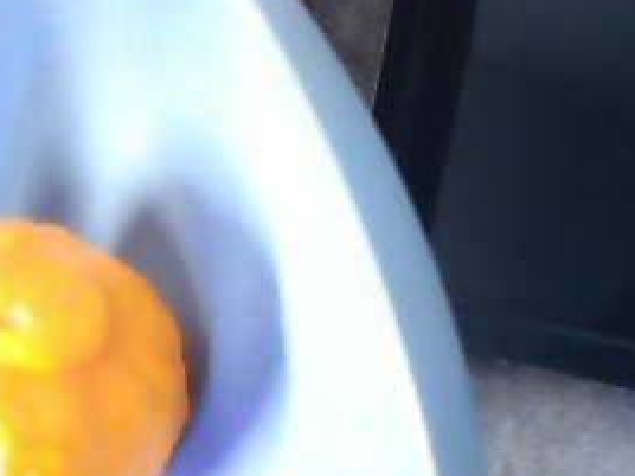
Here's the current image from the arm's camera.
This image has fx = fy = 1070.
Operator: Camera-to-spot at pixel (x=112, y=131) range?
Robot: 17.0 centimetres
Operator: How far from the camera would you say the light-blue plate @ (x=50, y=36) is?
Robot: 17.1 centimetres
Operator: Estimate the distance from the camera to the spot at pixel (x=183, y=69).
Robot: 14.9 centimetres
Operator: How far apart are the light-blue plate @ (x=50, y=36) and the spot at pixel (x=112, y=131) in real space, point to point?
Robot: 1.7 centimetres
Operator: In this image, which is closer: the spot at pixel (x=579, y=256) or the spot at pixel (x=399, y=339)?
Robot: the spot at pixel (x=399, y=339)
